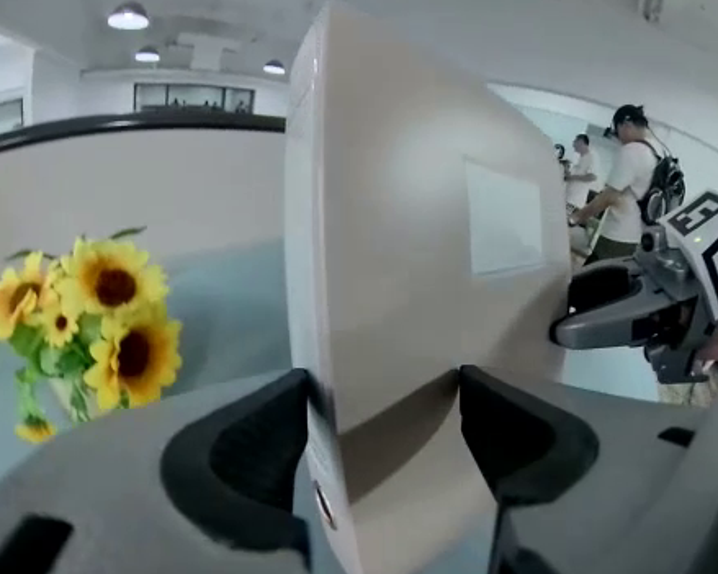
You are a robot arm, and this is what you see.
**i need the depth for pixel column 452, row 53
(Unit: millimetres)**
About 2523 mm.

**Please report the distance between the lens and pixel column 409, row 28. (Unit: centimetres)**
About 272.7 cm.

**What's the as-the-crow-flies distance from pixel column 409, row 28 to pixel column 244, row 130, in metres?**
About 4.771 m.

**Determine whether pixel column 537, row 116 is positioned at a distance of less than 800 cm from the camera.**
Yes.

